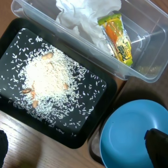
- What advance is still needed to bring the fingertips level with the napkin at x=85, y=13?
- ~284 millimetres
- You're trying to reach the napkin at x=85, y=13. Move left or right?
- right
